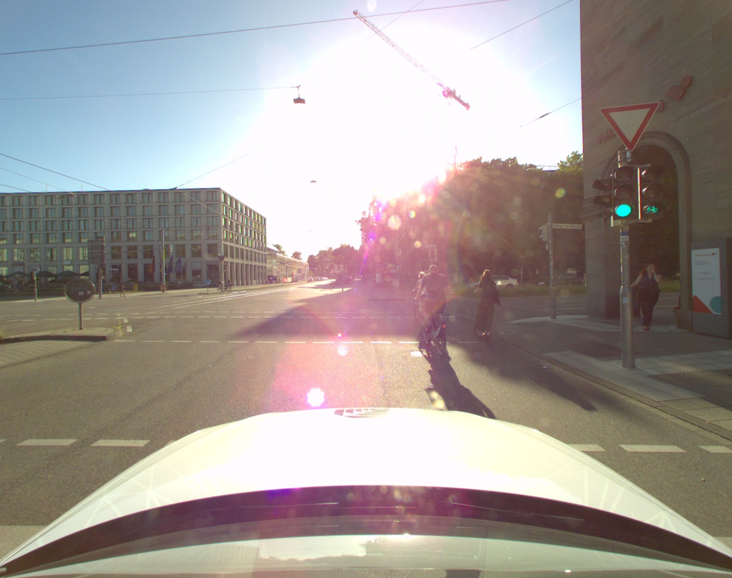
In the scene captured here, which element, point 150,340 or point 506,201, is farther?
point 506,201

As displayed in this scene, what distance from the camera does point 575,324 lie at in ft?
31.6

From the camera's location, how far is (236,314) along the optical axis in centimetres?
1393

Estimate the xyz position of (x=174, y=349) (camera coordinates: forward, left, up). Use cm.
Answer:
(730, 414, -129)

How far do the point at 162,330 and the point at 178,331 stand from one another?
604 mm

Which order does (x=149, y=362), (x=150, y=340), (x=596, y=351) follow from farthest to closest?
1. (x=150, y=340)
2. (x=596, y=351)
3. (x=149, y=362)

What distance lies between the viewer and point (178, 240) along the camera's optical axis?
255 ft

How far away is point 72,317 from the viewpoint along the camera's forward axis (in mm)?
14208

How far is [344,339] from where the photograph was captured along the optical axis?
850 cm

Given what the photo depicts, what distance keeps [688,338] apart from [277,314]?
1240cm

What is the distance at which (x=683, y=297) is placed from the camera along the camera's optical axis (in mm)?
8078

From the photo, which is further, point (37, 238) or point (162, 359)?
point (37, 238)

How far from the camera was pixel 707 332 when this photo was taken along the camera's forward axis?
720 centimetres

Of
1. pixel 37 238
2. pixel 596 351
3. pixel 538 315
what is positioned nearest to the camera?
pixel 596 351

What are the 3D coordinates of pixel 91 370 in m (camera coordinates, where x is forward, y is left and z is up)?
(5.68, 4.63, -1.35)

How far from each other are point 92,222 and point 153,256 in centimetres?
2072

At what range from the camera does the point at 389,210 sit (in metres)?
43.5

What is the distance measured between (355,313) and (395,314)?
5.89 feet

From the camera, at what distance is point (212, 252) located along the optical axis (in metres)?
78.2

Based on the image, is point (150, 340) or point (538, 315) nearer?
point (150, 340)

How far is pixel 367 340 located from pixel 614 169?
5.73m

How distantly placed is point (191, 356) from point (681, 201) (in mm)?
11263

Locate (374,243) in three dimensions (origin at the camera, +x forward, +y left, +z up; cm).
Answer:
(4575, -110, 606)
